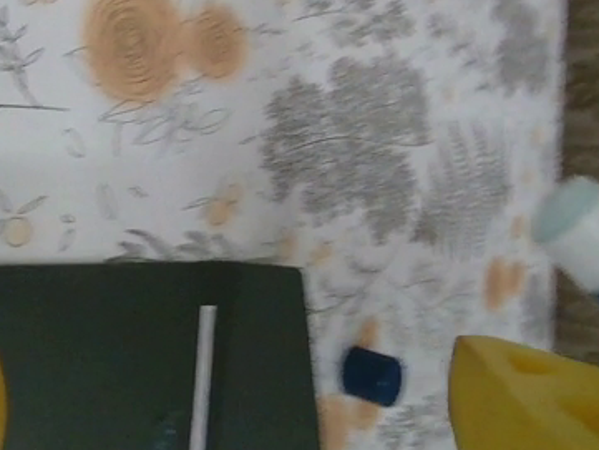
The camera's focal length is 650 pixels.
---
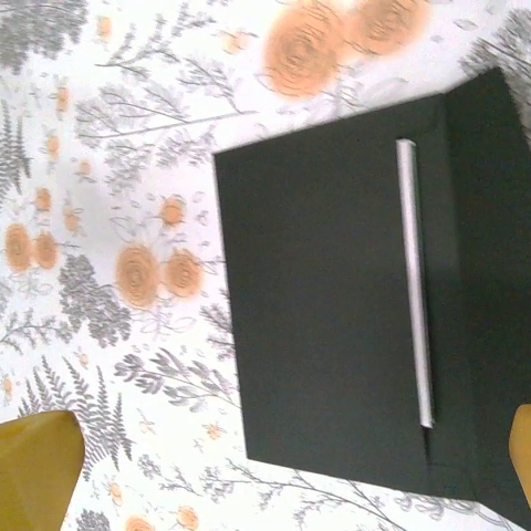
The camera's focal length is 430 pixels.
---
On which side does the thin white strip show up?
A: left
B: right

B

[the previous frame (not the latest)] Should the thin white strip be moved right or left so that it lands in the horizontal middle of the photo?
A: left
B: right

B

